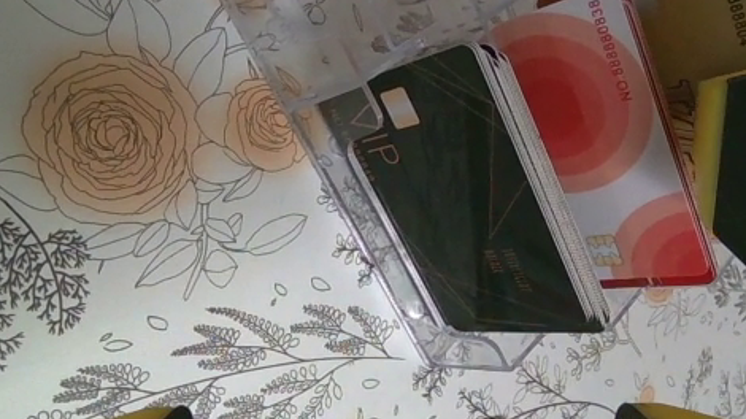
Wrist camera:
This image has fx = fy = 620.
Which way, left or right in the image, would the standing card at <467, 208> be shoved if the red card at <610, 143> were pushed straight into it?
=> Left.
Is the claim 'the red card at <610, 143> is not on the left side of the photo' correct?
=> Yes.
